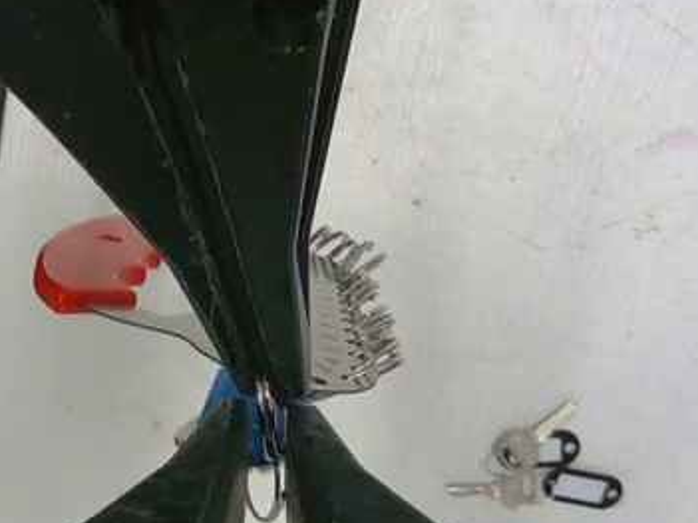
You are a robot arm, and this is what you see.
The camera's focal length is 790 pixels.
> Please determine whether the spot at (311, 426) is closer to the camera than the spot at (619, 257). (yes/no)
Yes
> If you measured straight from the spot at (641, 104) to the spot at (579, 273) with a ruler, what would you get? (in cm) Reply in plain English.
The distance is about 9.4 cm.
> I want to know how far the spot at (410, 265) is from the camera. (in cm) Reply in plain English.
It's roughly 43.5 cm from the lens.
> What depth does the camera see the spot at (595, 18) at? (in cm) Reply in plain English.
I'd estimate 42.7 cm.
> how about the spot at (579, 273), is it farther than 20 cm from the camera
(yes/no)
Yes
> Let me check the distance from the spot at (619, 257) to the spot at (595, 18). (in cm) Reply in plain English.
12.7 cm or so.
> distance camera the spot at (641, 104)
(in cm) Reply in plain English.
Around 43.6 cm.
